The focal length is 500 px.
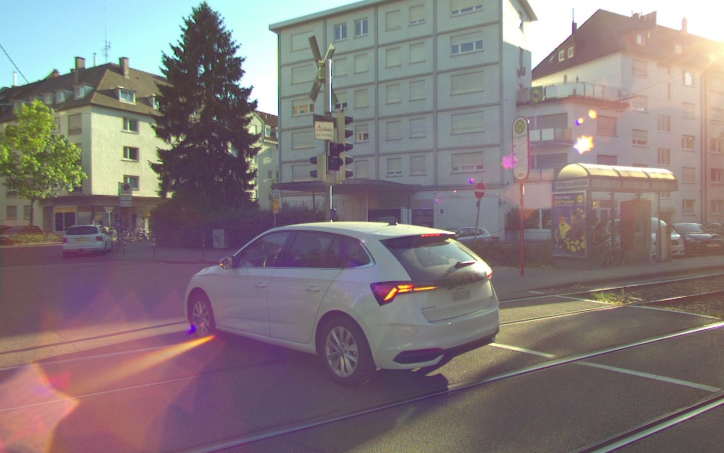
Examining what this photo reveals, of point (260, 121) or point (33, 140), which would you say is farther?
point (260, 121)

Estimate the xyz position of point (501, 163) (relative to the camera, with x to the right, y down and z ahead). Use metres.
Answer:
(10.08, -4.39, 35.27)

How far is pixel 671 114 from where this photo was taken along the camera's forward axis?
135 ft

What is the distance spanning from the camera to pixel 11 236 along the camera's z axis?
44.7 metres

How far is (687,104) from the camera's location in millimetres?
42012

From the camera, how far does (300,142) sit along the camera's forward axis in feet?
149

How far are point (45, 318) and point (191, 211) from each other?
69.8ft

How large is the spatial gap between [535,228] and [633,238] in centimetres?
2180

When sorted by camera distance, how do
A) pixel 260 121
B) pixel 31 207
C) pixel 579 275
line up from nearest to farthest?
pixel 579 275 < pixel 31 207 < pixel 260 121

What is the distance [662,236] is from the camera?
15.8 meters

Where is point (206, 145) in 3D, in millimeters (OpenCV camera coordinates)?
(-9553, -4886, 31331)

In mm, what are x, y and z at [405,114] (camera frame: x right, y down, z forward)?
(3521, -8636, 39405)

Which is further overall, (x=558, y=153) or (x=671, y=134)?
(x=671, y=134)

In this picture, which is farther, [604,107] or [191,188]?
[604,107]

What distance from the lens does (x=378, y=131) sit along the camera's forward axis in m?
40.8

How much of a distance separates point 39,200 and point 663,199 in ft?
190

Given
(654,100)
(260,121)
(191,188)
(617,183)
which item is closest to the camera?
(617,183)

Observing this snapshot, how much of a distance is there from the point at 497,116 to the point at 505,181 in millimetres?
4614

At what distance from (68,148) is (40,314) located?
136 ft

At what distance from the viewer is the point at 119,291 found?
11.7 meters

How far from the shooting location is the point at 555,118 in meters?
37.0

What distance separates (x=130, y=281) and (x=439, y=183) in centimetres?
2755

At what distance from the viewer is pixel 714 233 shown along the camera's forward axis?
18.9 metres
